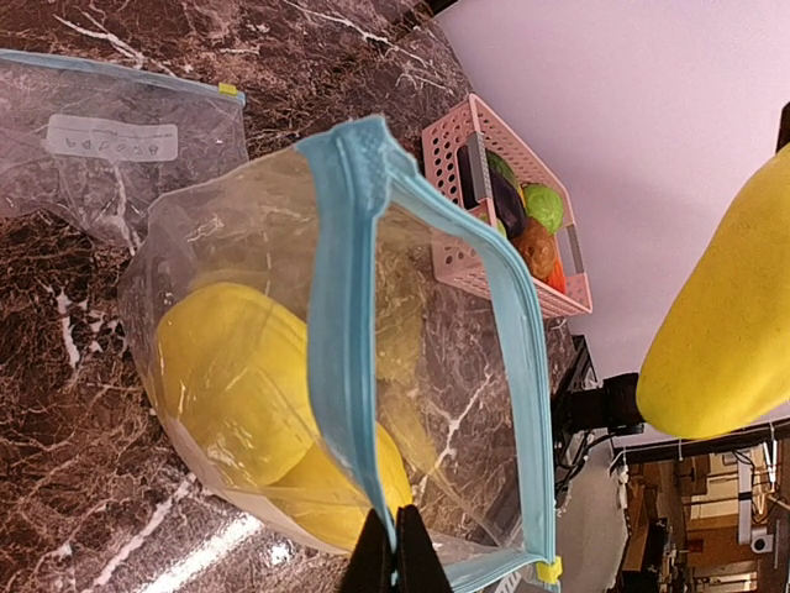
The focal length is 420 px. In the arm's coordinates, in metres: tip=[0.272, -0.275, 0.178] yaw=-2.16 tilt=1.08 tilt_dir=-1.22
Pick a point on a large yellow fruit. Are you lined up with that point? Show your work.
Large yellow fruit: at (717, 370)
Spot straight below the gripper: (169, 477)
Error right in the picture ≈ 0.045 m
Error up in the picture ≈ 0.029 m
Picture right, in the arm's axes = (cos(yaw), sin(yaw)) = (cos(-2.16), sin(-2.16)) = (-0.556, -0.831)
Picture up, in the arm's axes = (-sin(yaw), cos(yaw)) = (0.831, -0.556)
Move = error right × picture right + error up × picture up = 0.045 × (-0.556, -0.831) + 0.029 × (0.831, -0.556) = (-0.001, -0.054) m
New position = tip + move = (0.272, -0.275) + (-0.001, -0.054) = (0.271, -0.329) m
Length of the move = √((-0.001)² + (-0.054)²) = 0.054 m
Lined up (within 0.02 m)? 0.054 ≥ 0.02, so no
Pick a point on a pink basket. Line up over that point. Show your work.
Pink basket: at (457, 262)
Spot straight below the gripper: (169, 477)
Error right in the picture ≈ 0.250 m
Error up in the picture ≈ 0.206 m
Picture right, in the arm's axes = (cos(yaw), sin(yaw)) = (cos(-2.16), sin(-2.16)) = (-0.556, -0.831)
Picture up, in the arm's axes = (-sin(yaw), cos(yaw)) = (0.831, -0.556)
Move = error right × picture right + error up × picture up = 0.250 × (-0.556, -0.831) + 0.206 × (0.831, -0.556) = (0.032, -0.322) m
New position = tip + move = (0.272, -0.275) + (0.032, -0.322) = (0.304, -0.597) m
Length of the move = √(0.032² + (-0.322)²) = 0.324 m
Already lined up (within 0.02 m)? 0.324 ≥ 0.02, so no
